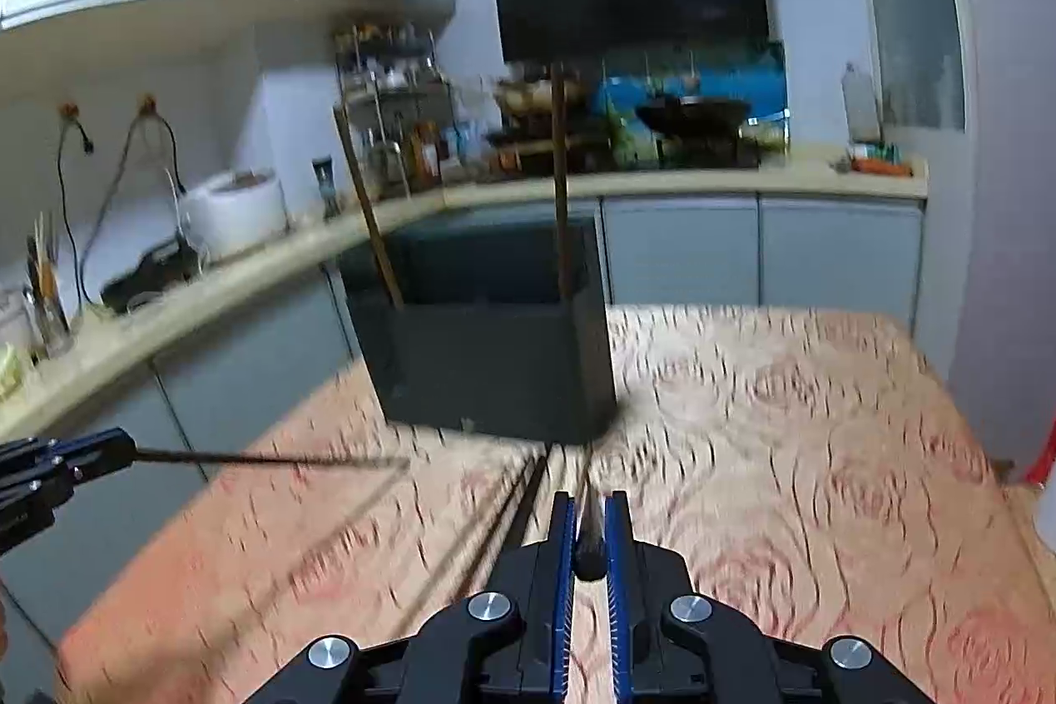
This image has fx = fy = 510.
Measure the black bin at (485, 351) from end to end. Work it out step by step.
Actual size: about 17.2 cm
Edges: (464, 219), (488, 434)
Size in pixels = sqrt((488 - 464)^2 + (434 - 219)^2) = 216 px
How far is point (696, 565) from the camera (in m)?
0.274
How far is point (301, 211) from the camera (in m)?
1.219
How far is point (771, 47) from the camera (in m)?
1.261
